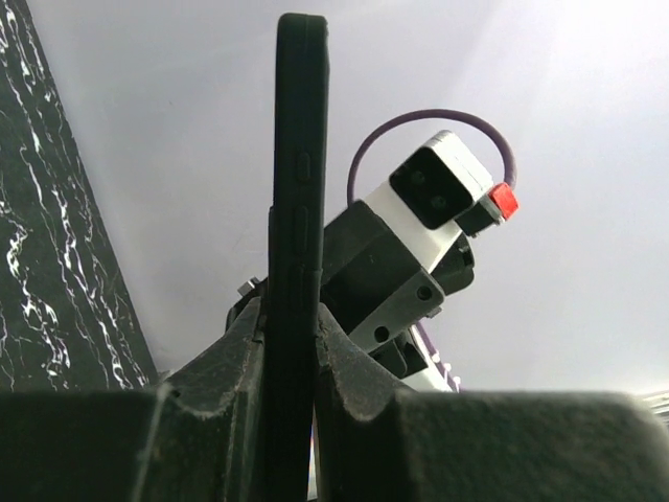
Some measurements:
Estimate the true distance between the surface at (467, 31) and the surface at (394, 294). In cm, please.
61.0 centimetres.
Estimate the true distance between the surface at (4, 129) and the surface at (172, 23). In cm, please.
31.8 centimetres.
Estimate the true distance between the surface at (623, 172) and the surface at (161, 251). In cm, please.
76.6 centimetres.
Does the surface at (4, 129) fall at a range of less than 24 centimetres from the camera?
No.
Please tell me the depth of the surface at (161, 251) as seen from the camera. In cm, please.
74.9 centimetres.
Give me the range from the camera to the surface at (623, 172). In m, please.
0.757 metres.
